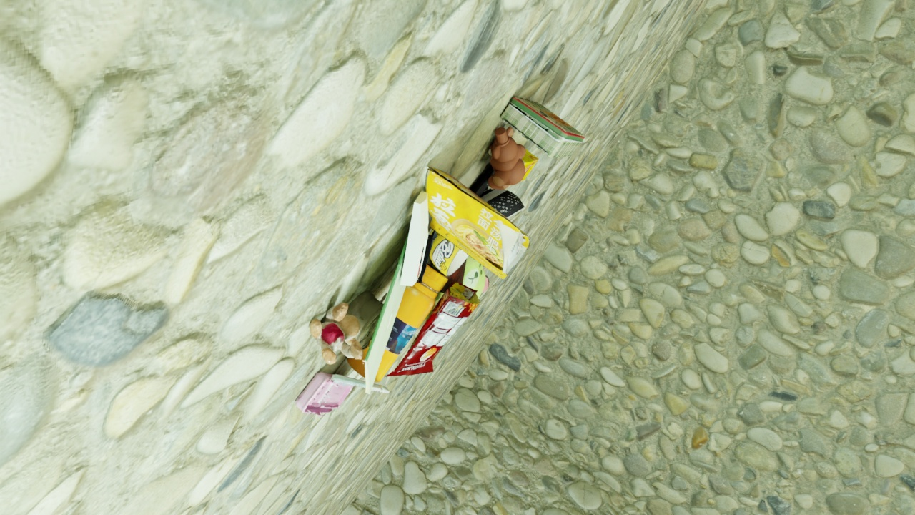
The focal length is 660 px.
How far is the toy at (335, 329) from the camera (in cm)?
95.5
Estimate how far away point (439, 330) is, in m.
1.21
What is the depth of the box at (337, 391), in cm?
119.1
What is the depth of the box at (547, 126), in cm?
114.8
